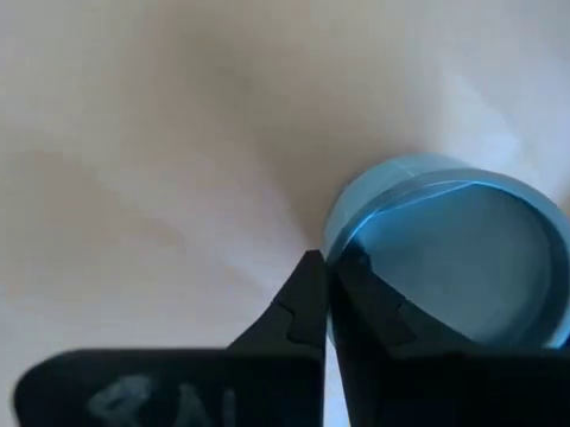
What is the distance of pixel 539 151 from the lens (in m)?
0.134

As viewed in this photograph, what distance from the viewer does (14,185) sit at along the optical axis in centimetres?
10.2

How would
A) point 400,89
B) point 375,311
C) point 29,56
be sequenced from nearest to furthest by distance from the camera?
point 375,311
point 29,56
point 400,89

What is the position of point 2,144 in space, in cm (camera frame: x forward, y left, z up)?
(9.9, 7.2, 1.8)

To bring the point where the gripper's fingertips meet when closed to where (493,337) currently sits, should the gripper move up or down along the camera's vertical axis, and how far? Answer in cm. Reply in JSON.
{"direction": "down", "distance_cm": 2.2}

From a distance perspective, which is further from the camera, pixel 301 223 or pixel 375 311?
pixel 301 223

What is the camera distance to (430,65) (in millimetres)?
116

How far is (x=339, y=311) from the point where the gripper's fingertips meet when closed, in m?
0.019

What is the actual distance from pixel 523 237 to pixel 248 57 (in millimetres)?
98

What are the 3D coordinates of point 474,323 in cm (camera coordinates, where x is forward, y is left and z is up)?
(12.2, -6.1, -3.5)

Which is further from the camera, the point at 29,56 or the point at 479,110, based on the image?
the point at 479,110

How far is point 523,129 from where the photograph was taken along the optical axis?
130 mm

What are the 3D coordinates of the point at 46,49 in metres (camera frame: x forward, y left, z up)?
(0.094, 0.059, 0.041)

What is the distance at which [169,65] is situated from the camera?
101 millimetres

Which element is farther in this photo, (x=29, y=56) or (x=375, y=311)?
(x=29, y=56)

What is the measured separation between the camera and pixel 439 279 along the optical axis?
0.118m

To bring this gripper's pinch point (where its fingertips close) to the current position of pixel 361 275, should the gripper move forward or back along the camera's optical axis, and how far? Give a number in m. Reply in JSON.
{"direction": "back", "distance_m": 0.020}

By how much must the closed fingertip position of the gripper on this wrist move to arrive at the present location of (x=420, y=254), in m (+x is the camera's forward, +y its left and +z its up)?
(0.007, -0.029, 0.005)

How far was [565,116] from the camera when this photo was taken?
0.132 meters

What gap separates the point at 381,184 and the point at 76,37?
0.088 m

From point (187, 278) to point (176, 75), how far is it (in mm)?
60

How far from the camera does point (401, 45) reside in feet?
0.369

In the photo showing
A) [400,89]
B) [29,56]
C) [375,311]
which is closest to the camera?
[375,311]

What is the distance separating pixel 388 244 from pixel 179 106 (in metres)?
0.071

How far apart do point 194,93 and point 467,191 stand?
3.25 inches

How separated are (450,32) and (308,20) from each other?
4.5cm

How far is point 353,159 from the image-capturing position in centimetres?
12.0
